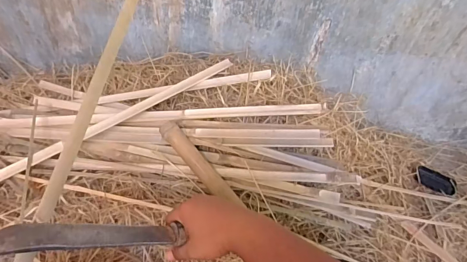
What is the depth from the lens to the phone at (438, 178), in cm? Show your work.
Edges: (416, 171), (456, 190)
Real span across the line of sight: about 12.7 cm
Apparent span = sqrt((456 - 416)^2 + (190 - 171)^2) = 44 px
Focal length: about 340 px
Depth = focal length * real span / apparent span = 340 * 12.7 / 44 = 98.1 cm
